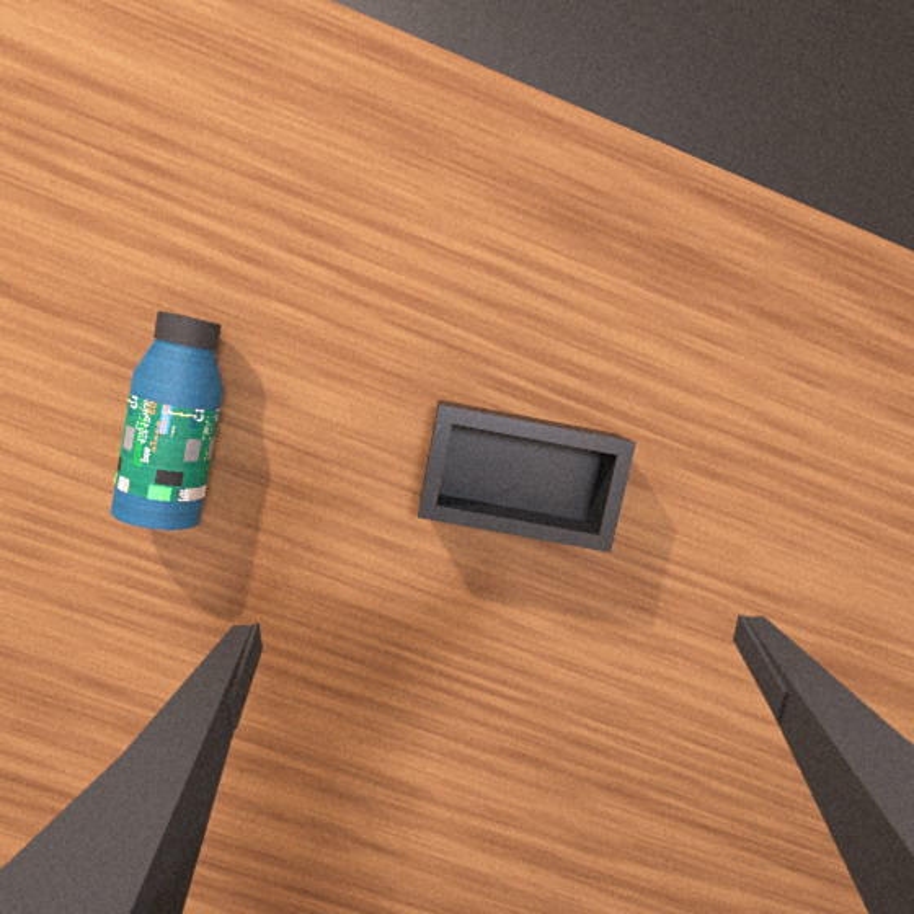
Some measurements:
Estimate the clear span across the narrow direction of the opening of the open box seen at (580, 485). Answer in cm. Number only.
4.2

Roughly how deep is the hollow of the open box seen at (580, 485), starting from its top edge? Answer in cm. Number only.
3.0

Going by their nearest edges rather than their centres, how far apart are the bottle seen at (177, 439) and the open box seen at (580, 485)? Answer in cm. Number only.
10.8

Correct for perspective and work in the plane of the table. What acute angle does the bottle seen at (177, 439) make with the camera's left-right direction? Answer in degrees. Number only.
77

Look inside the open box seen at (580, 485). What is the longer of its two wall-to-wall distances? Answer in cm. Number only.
8.4

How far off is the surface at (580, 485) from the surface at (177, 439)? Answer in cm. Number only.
20.7

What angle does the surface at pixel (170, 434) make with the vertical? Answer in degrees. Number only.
71

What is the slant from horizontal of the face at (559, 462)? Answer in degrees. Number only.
0

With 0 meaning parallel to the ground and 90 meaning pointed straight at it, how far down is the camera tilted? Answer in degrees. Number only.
81

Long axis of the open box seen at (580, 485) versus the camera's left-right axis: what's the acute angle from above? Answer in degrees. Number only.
11

